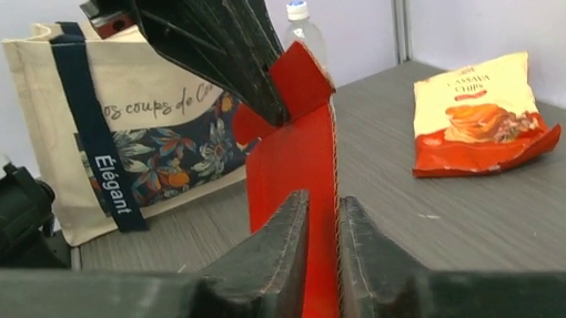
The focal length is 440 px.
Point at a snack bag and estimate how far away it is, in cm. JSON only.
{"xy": [479, 125], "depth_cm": 62.4}
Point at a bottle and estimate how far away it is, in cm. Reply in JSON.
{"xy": [302, 31], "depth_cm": 65.2}
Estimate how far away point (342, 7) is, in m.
0.896
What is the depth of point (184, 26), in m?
0.187
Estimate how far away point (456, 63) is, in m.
0.887
